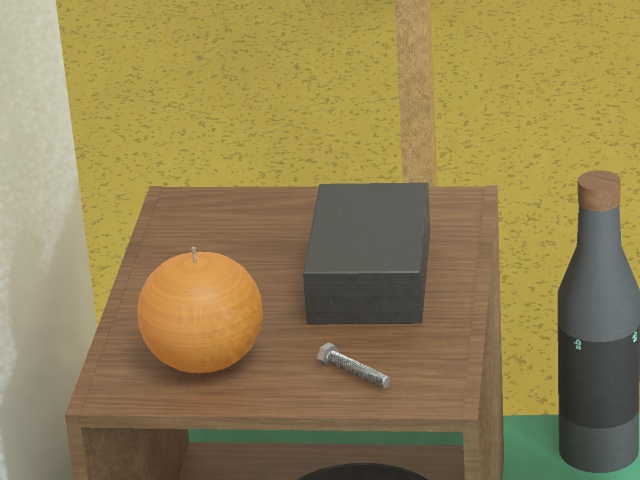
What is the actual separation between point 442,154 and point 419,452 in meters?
2.10

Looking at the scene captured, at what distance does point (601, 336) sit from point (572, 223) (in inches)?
75.90

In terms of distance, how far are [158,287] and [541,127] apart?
8.265 feet

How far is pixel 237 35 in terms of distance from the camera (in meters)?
4.24

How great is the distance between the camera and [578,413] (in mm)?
1647

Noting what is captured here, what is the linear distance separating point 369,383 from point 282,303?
0.12m

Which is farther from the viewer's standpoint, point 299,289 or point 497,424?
point 497,424

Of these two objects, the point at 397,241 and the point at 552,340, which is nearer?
the point at 397,241

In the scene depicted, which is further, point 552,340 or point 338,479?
point 552,340

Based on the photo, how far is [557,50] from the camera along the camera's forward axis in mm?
4093

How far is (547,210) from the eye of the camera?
3566mm

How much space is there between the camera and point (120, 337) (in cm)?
143.3

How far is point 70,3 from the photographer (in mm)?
4423

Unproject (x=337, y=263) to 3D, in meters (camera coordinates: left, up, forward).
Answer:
(-0.011, -0.015, 1.421)

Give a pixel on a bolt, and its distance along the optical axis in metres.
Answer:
(351, 365), 1.371 metres

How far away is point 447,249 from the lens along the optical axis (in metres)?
1.51

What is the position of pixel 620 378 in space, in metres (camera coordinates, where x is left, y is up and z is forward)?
(-0.219, -0.101, 1.629)

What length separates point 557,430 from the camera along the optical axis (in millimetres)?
1719
